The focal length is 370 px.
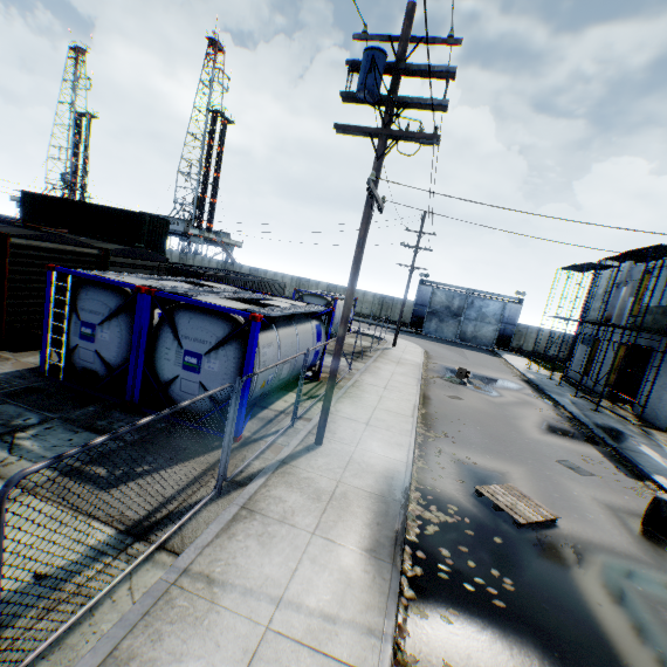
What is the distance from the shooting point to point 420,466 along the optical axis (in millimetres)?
9840

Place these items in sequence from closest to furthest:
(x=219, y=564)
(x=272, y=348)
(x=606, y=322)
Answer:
1. (x=219, y=564)
2. (x=272, y=348)
3. (x=606, y=322)

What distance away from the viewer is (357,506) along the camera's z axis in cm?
715

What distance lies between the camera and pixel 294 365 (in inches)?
458

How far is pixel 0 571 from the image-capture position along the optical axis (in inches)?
113

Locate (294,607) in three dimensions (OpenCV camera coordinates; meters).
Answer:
(-0.51, 3.51, 4.67)

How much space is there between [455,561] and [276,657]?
374 cm

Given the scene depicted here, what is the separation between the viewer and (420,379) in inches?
760

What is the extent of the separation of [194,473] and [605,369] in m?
29.4

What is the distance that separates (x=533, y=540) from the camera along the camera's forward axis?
25.1 ft

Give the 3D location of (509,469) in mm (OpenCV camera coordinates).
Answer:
(5102, 3982, 10885)

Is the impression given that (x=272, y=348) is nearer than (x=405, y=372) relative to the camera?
Yes

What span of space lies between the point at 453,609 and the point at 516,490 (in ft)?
15.6

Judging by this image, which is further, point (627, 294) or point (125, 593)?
point (627, 294)

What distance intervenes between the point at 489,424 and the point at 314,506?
408 inches

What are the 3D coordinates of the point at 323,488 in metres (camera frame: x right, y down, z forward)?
(-0.21, 3.15, 7.50)

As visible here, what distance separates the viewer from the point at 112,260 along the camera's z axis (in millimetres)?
14076

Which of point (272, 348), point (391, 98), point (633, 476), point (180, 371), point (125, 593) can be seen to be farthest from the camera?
point (633, 476)

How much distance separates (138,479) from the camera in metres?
6.54

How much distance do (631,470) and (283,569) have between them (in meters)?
13.5

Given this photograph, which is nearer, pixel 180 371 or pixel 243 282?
pixel 180 371

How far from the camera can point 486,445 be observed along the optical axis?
40.9 ft

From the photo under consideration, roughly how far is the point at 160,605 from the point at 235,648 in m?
1.04
